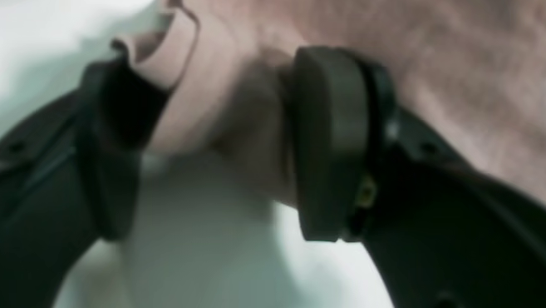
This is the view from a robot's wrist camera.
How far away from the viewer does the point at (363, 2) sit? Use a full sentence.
From where the picture was taken, the point at (363, 2) is about 11.2cm away.
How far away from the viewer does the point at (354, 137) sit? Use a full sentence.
From where the picture was taken, the point at (354, 137) is about 8.3cm away.
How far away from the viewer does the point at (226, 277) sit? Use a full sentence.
From where the picture was taken, the point at (226, 277) is about 11.5cm away.
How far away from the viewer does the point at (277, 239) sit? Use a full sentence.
From where the picture was taken, the point at (277, 239) is about 12.1cm away.
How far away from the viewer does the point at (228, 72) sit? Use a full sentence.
From where the picture was taken, the point at (228, 72) is about 9.7cm away.
